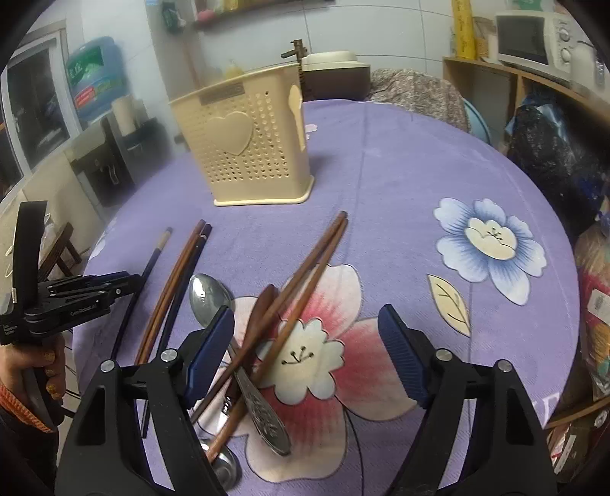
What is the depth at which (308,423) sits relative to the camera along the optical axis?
0.373ft

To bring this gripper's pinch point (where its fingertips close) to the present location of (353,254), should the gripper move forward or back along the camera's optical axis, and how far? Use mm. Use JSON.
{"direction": "forward", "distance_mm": 74}

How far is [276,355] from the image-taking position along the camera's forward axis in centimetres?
15.0

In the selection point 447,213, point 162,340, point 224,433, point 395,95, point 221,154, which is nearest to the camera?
point 224,433

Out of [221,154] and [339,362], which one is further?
[221,154]

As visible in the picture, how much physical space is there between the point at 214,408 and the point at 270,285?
0.346ft

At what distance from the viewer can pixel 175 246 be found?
0.832ft

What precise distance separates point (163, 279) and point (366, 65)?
2.640 ft

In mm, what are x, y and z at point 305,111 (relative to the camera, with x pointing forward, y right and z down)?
(530, 0, -343)

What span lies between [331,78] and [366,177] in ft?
1.820

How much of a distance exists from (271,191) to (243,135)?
0.076 meters

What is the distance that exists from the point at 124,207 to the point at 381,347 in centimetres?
51.7

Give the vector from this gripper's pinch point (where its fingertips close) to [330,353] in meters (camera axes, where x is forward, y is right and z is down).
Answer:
(0.017, 0.015, 0.036)

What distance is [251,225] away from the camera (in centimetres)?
25.6

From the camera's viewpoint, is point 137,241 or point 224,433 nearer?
point 224,433

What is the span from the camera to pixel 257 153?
9.23 inches

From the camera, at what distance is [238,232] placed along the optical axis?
0.252 meters

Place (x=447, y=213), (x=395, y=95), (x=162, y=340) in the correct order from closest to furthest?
(x=162, y=340)
(x=447, y=213)
(x=395, y=95)

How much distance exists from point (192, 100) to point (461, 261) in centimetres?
30.6

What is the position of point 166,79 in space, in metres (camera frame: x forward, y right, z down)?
(0.696, -0.614, -0.735)

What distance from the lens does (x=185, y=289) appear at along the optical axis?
204mm

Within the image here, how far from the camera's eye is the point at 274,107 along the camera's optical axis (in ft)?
0.621

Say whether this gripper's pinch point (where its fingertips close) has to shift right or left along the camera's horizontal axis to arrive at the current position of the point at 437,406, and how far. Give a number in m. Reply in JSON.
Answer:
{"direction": "right", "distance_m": 0.037}

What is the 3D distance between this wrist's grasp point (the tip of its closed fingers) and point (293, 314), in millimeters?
44

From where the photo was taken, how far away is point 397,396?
4.57 inches

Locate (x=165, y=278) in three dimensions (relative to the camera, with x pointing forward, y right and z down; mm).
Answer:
(219, -151, 35)

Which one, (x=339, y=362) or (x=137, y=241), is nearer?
(x=339, y=362)
